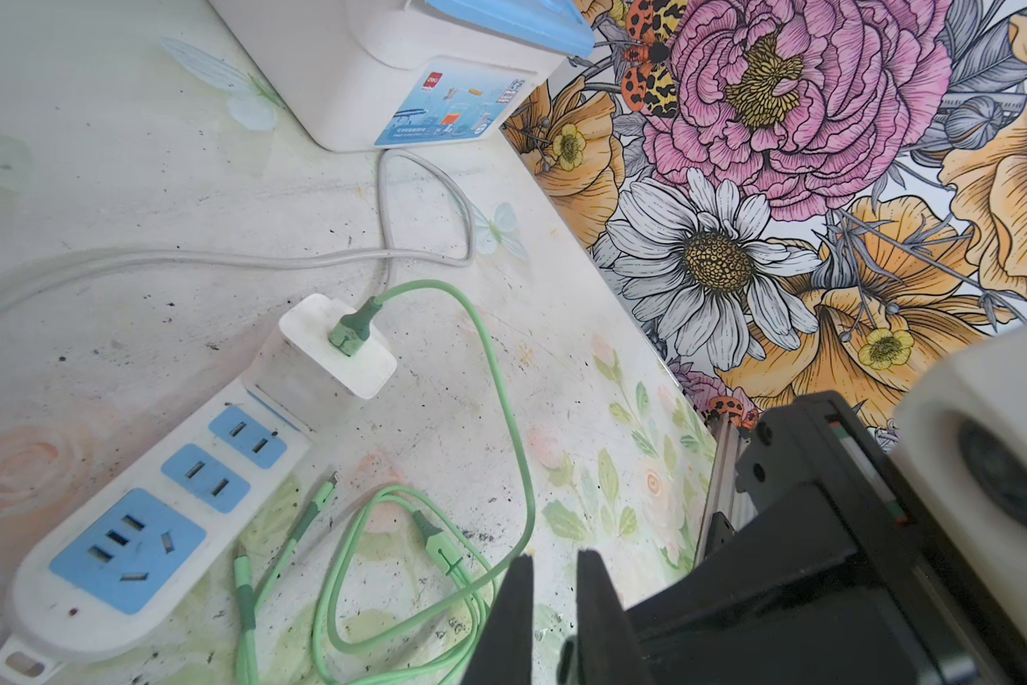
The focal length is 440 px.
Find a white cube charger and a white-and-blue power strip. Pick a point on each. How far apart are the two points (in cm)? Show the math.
White cube charger: at (328, 360), depth ≈ 21.7 cm
White-and-blue power strip: at (153, 516), depth ≈ 18.7 cm
Offset in the image plane ≈ 8.5 cm
Depth offset = 21.7 - 18.7 = 3.0 cm
Straight-line distance = √(offset in the image plane² + depth offset²) = √(8.5² + 3.0²) = 9.0 cm
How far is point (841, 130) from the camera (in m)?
0.543
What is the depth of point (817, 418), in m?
0.144
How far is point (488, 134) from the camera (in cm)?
57.6
